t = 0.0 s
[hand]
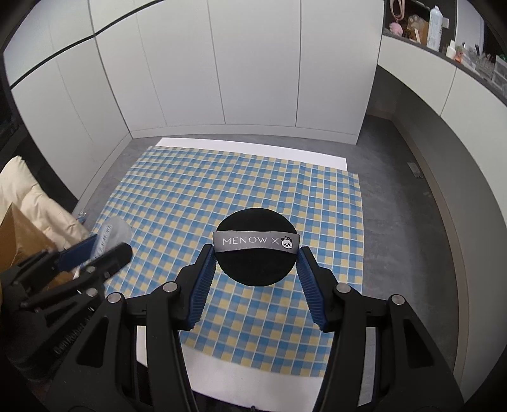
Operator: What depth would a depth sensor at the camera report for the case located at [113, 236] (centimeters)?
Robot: 13.4
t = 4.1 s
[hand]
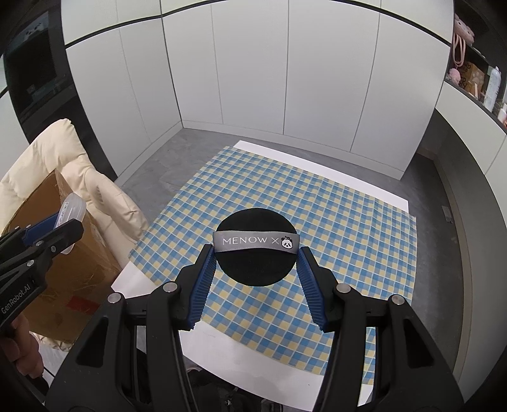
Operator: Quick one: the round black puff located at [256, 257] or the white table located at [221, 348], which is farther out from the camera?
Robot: white table
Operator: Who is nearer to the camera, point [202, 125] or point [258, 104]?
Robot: point [258, 104]
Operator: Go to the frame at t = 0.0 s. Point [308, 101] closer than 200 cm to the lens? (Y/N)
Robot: Y
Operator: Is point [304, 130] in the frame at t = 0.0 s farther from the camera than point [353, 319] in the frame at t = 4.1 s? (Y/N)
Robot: Y
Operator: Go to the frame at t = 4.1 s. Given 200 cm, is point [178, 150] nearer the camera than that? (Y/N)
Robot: Y
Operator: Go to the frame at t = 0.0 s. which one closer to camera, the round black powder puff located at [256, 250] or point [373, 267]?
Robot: round black powder puff located at [256, 250]
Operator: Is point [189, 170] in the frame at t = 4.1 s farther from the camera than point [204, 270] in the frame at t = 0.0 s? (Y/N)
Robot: Y
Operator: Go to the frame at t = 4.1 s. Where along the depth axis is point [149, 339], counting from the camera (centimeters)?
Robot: 4.4
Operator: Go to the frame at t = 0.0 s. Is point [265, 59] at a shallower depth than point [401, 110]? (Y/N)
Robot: Y
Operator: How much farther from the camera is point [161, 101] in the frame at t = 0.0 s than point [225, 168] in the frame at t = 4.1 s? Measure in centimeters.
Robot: 61.1
